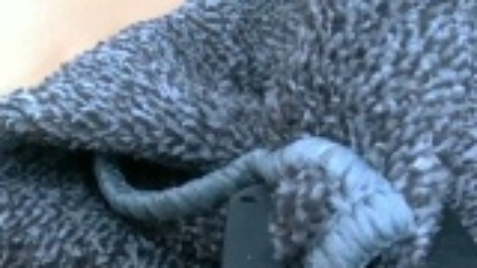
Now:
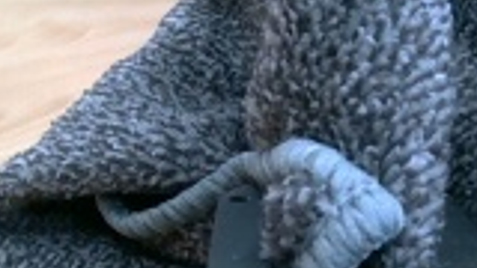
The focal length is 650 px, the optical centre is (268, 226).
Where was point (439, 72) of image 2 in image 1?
moved
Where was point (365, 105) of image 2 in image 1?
moved
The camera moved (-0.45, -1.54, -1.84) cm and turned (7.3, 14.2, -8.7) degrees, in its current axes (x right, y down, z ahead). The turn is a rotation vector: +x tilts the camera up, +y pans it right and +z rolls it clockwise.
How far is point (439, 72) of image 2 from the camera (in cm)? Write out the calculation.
Same point in image 1: it moved, so can't triangulate
Depth by eye ≈ 8.6 cm
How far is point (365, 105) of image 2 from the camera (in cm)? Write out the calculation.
Same point in image 1: it moved, so can't triangulate
Depth by eye ≈ 8.7 cm
